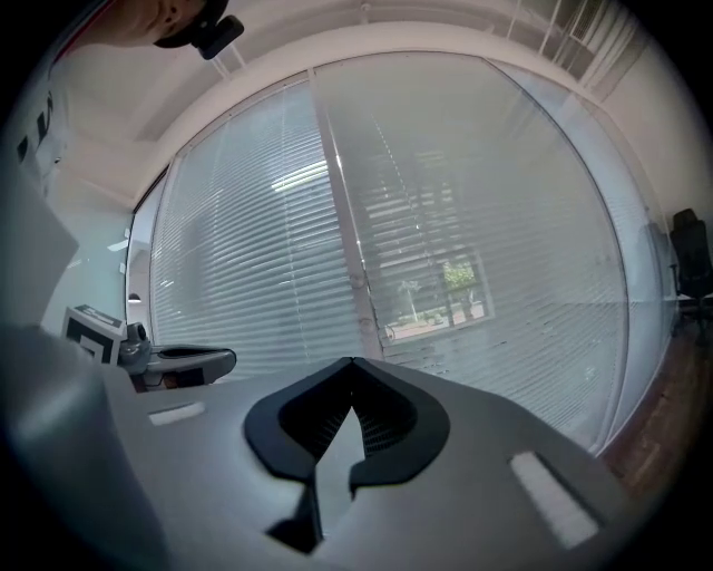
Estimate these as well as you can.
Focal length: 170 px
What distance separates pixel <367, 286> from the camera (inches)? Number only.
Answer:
14.0
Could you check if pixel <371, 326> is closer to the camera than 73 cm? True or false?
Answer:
True
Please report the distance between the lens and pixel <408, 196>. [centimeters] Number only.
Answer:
35.8
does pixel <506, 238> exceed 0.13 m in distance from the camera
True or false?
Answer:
True
